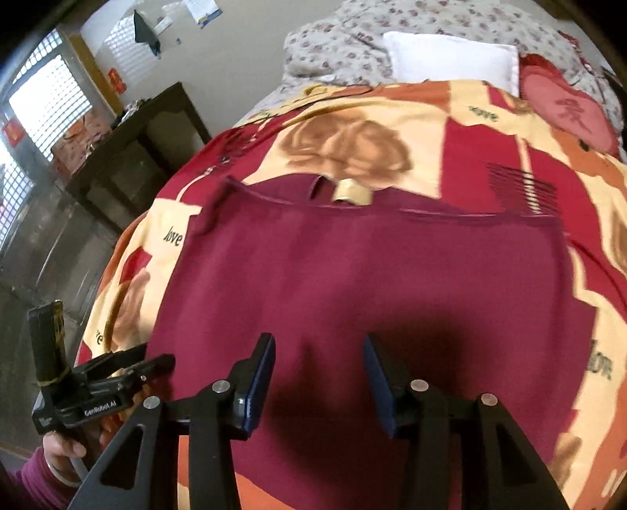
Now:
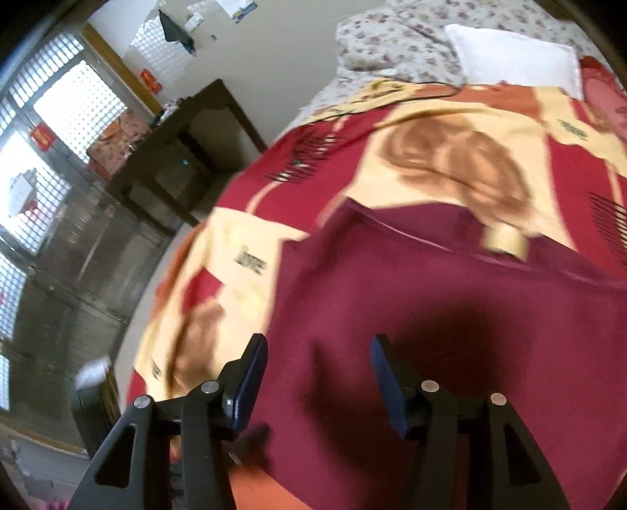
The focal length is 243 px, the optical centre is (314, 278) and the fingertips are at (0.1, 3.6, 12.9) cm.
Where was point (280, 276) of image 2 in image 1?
[184, 242]
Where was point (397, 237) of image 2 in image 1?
[260, 200]
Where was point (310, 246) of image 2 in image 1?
[201, 215]
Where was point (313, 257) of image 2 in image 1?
[202, 223]
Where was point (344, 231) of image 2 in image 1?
[223, 200]
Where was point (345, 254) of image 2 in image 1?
[225, 218]
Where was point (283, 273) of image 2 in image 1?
[185, 240]
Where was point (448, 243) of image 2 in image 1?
[298, 199]
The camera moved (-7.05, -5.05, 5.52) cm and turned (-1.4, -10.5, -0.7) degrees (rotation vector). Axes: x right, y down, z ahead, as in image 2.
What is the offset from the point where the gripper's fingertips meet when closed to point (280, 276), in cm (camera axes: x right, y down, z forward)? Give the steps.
In image 1: (184, 242)
Lens distortion: too large to triangulate
Depth ≈ 21.0 cm
Right of the camera = (x - centre x) × depth / focal length = (280 - 314) × 21.0 / 243 = -2.9 cm
Down from the camera = (y - centre y) × depth / focal length = (276 - 278) × 21.0 / 243 = -0.2 cm
Offset = (right, down, depth) - fingertips = (-2.9, -0.2, 21.0) - (0.1, 3.6, 12.9) = (-3.0, -3.8, 8.1) cm
Would the fingertips close on that exact spot? no
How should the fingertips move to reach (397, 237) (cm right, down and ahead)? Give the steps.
In image 1: (260, 200)
Lens distortion: too large to triangulate
Depth ≈ 17.4 cm
Right of the camera ≈ 6.2 cm
Down from the camera ≈ -3.1 cm
Offset = (right, down, depth) - fingertips = (6.2, -3.1, 17.4) - (0.1, 3.6, 12.9) = (6.1, -6.7, 4.5) cm
Would the fingertips close on that exact spot? no
